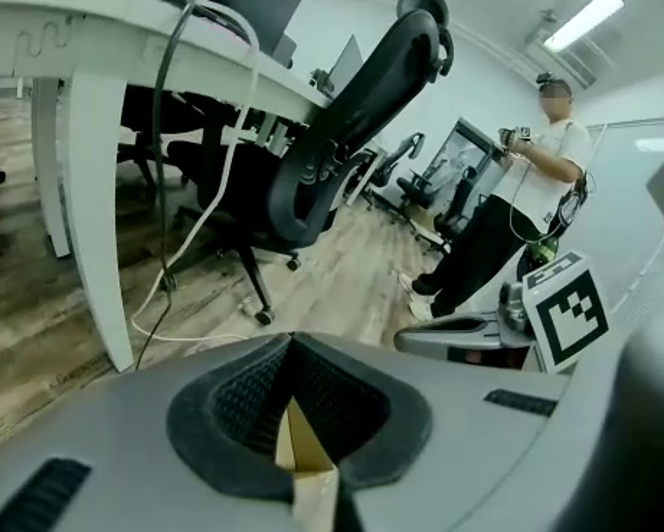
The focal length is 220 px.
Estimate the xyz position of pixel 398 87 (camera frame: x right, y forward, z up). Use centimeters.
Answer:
(20.5, 48.0, 47.6)

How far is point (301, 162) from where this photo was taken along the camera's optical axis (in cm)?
46.6

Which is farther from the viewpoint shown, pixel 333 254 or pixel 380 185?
pixel 380 185

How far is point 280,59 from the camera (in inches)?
29.92

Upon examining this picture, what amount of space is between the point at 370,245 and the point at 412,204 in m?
1.62

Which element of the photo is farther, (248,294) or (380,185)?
(380,185)

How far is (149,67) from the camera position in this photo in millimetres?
96

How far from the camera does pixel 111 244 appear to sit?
19.5 centimetres

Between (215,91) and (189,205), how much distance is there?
1.06 metres

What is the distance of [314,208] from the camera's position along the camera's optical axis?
0.62 meters

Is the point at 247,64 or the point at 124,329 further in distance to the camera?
the point at 124,329

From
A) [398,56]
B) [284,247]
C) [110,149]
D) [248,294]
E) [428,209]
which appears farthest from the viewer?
[428,209]

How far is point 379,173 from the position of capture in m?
2.62

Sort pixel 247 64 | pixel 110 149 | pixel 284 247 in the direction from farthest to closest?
pixel 284 247 > pixel 247 64 > pixel 110 149

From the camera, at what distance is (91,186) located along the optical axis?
12.8cm

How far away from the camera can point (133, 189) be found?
808mm

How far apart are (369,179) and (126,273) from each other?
107.20 inches

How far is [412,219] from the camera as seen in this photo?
128.69 inches

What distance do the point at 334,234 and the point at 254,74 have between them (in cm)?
158.2

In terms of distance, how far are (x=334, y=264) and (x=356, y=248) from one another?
414 millimetres

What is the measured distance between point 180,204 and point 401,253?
203.1cm

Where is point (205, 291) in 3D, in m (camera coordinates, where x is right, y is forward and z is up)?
(-0.479, 0.750, -0.114)

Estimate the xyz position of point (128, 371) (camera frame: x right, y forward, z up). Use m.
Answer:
(-0.530, 0.421, -0.319)
